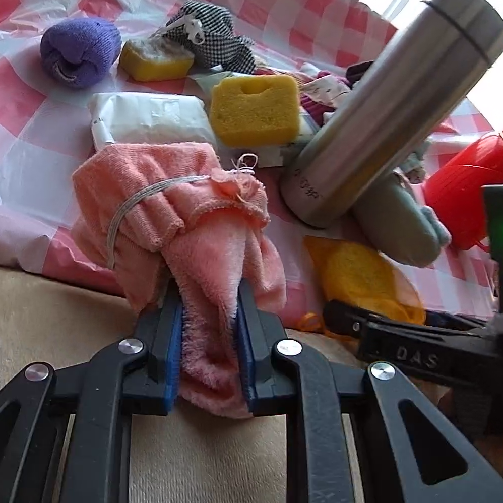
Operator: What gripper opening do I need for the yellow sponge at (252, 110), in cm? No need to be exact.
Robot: 7
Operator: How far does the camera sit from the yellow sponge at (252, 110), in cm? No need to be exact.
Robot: 22
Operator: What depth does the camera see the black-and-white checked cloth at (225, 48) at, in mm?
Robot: 289
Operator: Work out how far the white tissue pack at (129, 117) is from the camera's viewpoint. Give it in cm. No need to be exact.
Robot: 20
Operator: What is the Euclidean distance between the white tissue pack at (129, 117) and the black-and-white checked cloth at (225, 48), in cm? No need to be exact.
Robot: 15
